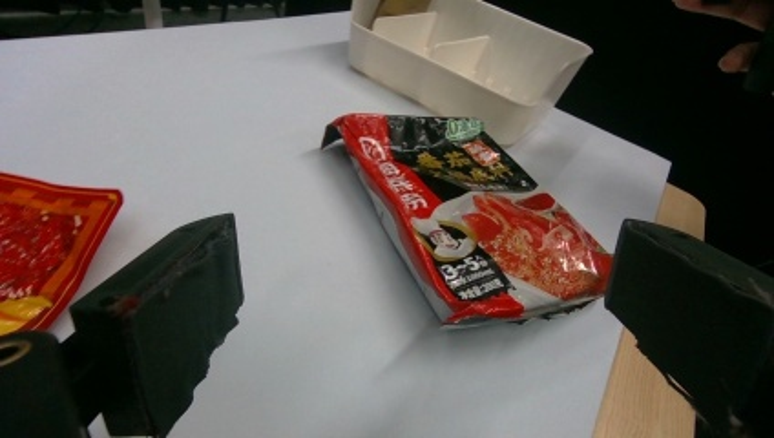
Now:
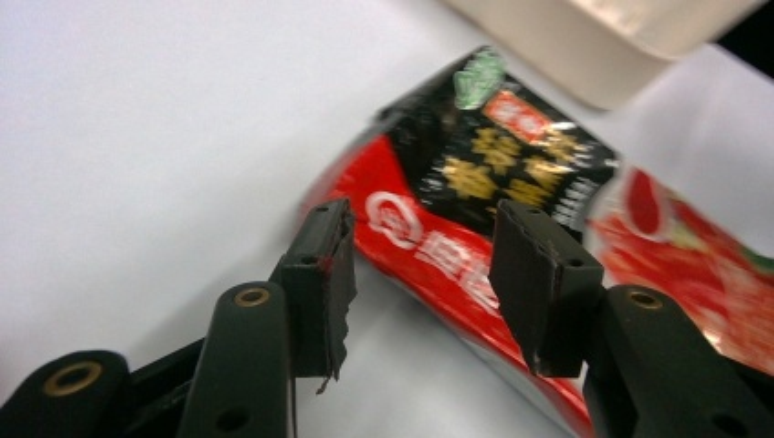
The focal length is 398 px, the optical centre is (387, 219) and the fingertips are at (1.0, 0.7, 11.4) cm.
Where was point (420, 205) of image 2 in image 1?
[389, 152]
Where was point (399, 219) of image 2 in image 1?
[372, 149]
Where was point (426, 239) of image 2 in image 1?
[383, 162]
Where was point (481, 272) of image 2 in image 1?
[401, 180]
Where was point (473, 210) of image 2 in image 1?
[420, 168]
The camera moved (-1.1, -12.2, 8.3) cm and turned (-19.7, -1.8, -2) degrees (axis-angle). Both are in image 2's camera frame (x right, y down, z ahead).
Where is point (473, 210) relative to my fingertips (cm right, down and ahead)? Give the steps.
Same point in image 1: (420, 168)
Lens distortion: small
Without the rotation = (420, 168) rotated by (19.7, 1.8, 2) degrees = (442, 17)
Disparity in y = 17 - 210 = -193 px
Pixels from centre = 17 - 219 = -202 px
Depth = (focal length × move down - pixels from centre × move ahead) / disparity = (398 × (-12.2) - (-202) × 8.3) / (-193) = (-4855.6 - (-1676.6)) / (-193) = -3179 / (-193) = 16.5 cm
Right of the camera = (x - centre x) × depth / focal length = (473 - 387) × 16.5 / 398 = 3.6 cm
Down from the camera = (y - centre y) × depth / focal length = (210 - 219) × 16.5 / 398 = -0.4 cm
Offset = (right, down, depth) - fingertips = (3.6, -0.4, 16.5) - (1.0, 0.7, 11.4) = (2.6, -1.1, 5.1) cm
Is that point where the fingertips would close? no
